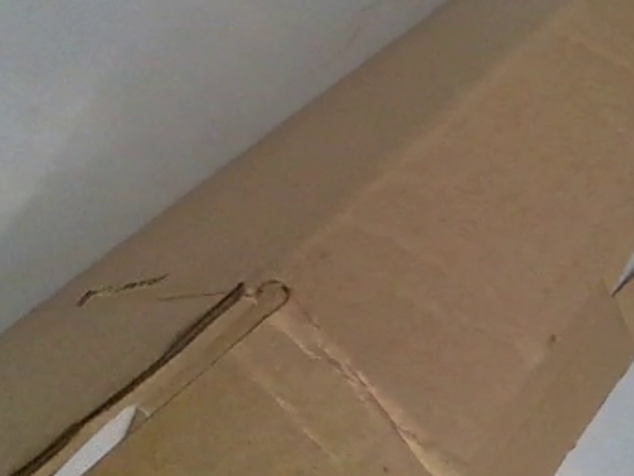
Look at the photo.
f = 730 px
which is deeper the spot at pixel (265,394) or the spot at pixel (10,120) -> spot at pixel (10,120)
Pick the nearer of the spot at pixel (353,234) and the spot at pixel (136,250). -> spot at pixel (353,234)
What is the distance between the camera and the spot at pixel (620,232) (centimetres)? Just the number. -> 16.0
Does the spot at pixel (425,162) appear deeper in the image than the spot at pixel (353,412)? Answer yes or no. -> Yes.
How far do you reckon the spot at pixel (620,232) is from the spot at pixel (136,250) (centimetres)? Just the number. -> 14.2
